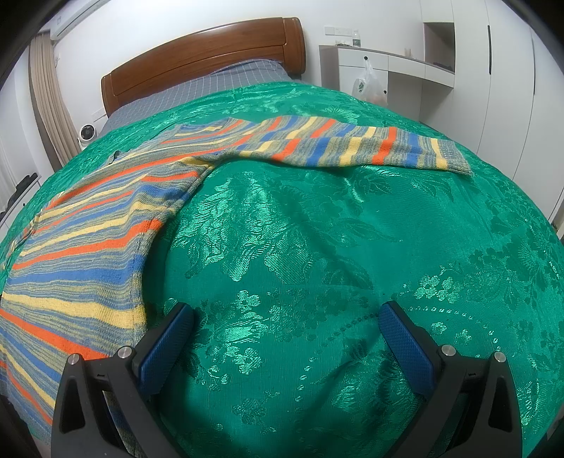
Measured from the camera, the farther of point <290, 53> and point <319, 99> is point <290, 53>.
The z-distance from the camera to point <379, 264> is 10.0 centimetres.
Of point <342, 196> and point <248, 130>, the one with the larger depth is point <248, 130>.
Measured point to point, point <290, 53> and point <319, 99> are 150.9 centimetres apart.
